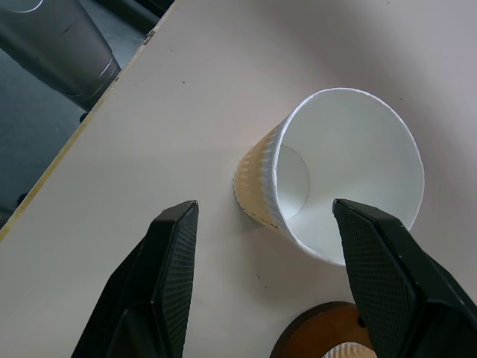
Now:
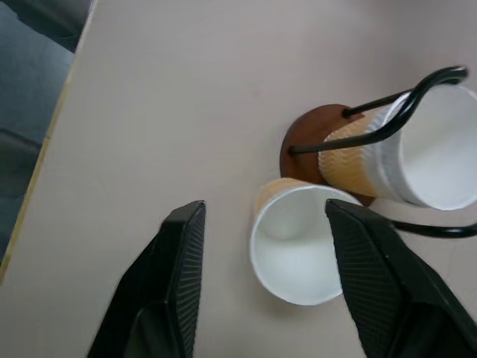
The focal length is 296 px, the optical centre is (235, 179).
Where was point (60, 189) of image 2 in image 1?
out of view
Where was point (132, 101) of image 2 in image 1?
[95, 263]
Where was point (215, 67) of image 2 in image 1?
[217, 232]
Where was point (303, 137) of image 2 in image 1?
[308, 342]
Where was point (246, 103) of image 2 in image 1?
[245, 283]
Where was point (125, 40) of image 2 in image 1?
[108, 183]
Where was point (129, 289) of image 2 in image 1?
on the gripper
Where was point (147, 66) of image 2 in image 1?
[129, 220]
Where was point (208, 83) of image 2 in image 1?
[203, 251]
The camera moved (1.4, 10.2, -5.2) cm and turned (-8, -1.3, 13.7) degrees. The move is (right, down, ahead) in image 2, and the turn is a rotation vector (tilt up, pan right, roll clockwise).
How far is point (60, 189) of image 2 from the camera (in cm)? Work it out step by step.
Same point in image 1: out of view, so can't triangulate
Depth ~ 21.3 cm
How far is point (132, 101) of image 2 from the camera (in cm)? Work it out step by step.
Same point in image 1: (95, 263)
Lens distortion: small
Corrected for the turn = (95, 263) rotated by (8, 1.3, -13.7) degrees = (126, 248)
Shift in y = 248 - 101 = 147 px
Pixels from centre = 248 - 179 = 69 px
Depth = (focal length * move down - pixels from centre * move ahead) / shift = (296 * 10.2 - 69 * (-5.2)) / 147 = (3019.2 - (-358.8)) / 147 = 3378 / 147 = 23.0 cm
